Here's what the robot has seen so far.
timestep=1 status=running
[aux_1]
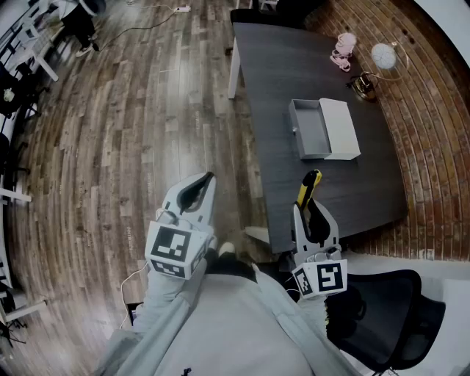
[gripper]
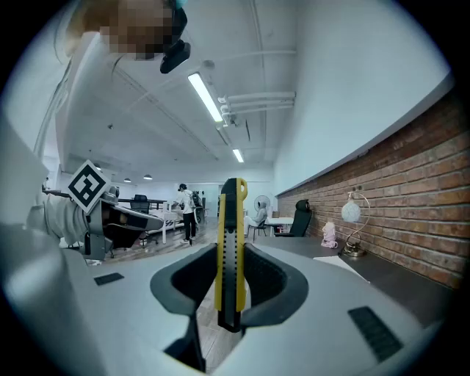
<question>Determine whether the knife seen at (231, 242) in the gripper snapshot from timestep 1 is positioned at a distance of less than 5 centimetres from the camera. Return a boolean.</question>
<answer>false</answer>
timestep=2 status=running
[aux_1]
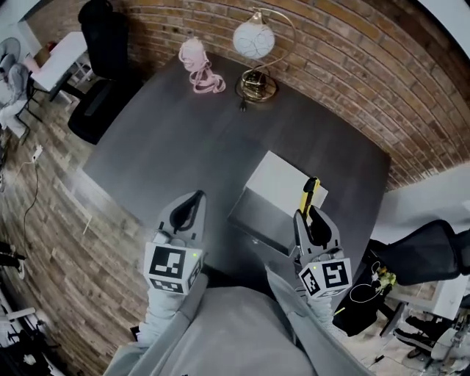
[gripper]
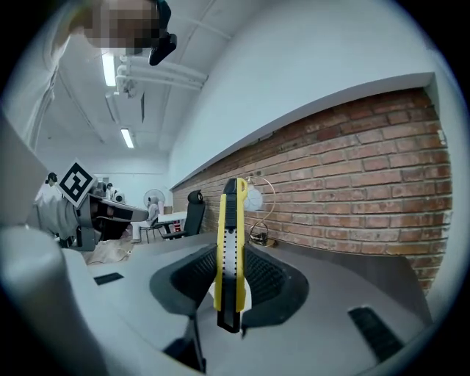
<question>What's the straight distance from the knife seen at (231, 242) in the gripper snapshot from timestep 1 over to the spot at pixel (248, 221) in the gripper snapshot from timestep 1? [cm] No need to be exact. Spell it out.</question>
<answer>three hundred twenty-three centimetres</answer>
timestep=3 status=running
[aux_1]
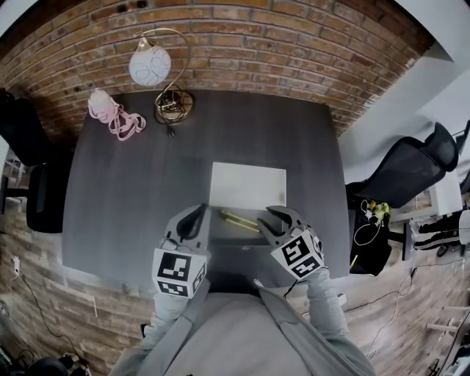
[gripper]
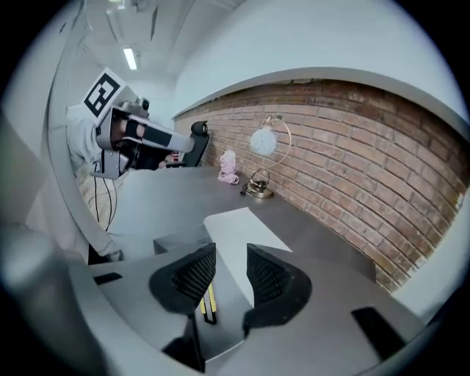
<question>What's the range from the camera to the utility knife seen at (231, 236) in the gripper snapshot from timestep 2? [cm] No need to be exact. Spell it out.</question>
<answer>eleven centimetres</answer>
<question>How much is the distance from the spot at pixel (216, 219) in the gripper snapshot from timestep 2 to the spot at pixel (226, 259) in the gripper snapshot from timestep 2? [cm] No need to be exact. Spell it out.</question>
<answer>one hundred eighteen centimetres</answer>
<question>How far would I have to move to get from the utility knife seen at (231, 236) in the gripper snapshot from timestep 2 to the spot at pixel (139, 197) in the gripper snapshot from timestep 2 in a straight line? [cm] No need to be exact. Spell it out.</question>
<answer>four hundred seventy-two centimetres</answer>
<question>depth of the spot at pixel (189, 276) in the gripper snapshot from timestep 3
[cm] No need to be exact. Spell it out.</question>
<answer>six centimetres</answer>
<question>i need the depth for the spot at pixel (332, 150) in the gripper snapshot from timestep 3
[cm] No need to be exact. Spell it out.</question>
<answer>thirty-nine centimetres</answer>
